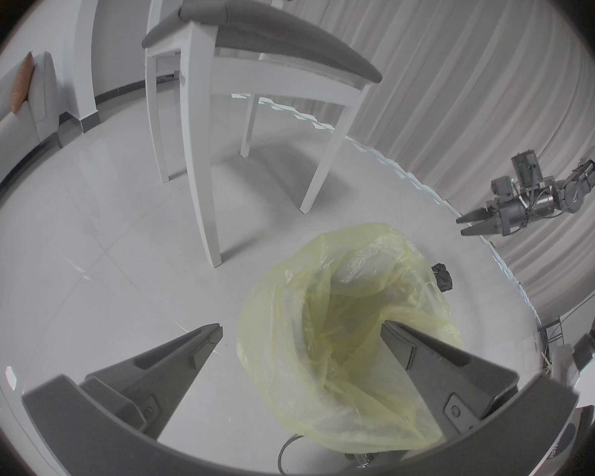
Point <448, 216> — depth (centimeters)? 109 centimeters
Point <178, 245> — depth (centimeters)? 39 centimeters
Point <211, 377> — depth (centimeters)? 26 centimeters
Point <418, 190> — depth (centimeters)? 112 centimeters
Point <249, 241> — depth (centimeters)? 46 centimeters
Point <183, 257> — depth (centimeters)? 38 centimeters
